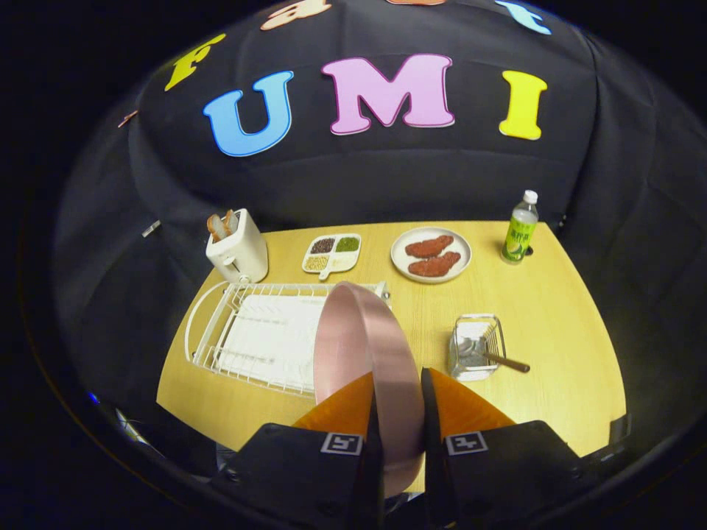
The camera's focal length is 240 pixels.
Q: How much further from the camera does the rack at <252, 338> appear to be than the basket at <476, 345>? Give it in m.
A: 0.142 metres.
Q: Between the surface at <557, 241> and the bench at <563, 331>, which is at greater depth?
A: The surface at <557, 241>.
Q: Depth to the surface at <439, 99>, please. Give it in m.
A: 0.497 metres.
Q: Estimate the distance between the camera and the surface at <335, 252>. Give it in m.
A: 0.682 metres.
